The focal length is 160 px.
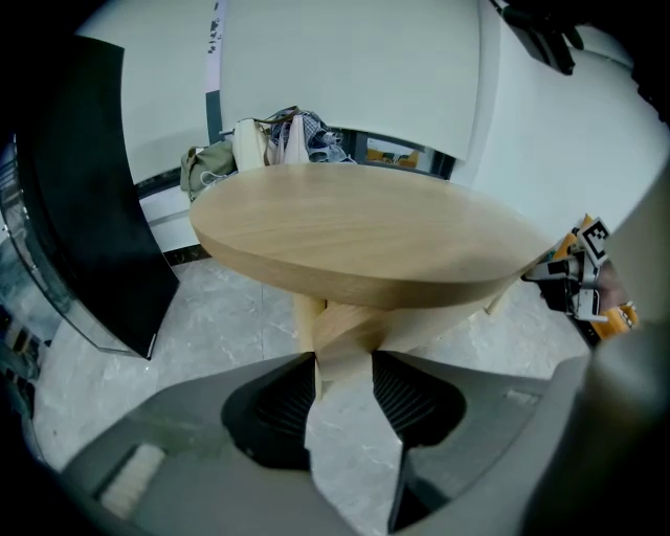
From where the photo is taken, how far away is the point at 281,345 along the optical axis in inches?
17.78

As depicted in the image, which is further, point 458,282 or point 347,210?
point 347,210

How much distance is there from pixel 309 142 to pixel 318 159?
9.1cm

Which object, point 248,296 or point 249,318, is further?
point 248,296

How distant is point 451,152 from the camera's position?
2.808 feet

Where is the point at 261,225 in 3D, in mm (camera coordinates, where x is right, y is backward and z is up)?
(-42, -81, 25)

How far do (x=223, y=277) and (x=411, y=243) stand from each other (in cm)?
81.8

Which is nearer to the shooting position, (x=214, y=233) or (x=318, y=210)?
(x=214, y=233)

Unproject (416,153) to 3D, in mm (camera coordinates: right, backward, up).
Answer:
(818, -1298, 1206)

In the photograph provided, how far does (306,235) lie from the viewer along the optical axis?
0.243 ft

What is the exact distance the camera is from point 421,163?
1.302 metres

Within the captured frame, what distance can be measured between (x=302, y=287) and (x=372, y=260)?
30 mm

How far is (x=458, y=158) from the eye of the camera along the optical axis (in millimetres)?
890

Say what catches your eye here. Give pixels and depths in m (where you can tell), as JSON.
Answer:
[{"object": "black panel", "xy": [94, 199]}, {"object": "tabletop", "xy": [366, 236], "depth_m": 0.076}]

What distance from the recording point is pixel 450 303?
0.061m

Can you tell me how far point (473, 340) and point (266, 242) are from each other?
74.6cm

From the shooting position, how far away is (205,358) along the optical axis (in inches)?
14.87

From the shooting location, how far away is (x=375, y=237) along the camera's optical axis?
76 millimetres
